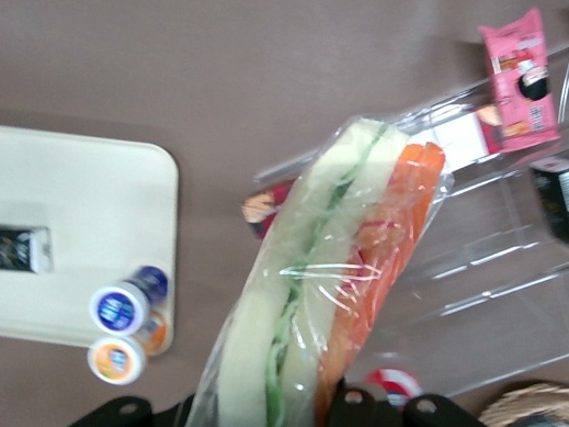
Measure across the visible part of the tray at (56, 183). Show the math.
Physical span ≈ 26.7 cm
Edge pixels: (67, 343), (73, 136)
Span in the image = √((73 − 67)² + (343 − 136)²) = 207 px
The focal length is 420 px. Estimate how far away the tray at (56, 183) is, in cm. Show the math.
Distance from the camera = focal length × physical span ÷ span in the image = 420 × 26.7 ÷ 207 = 54.2 cm
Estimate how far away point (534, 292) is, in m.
0.50
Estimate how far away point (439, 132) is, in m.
0.36
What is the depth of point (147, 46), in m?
0.47
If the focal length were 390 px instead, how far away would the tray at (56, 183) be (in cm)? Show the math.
Distance from the camera = focal length × physical span ÷ span in the image = 390 × 26.7 ÷ 207 = 50.3 cm
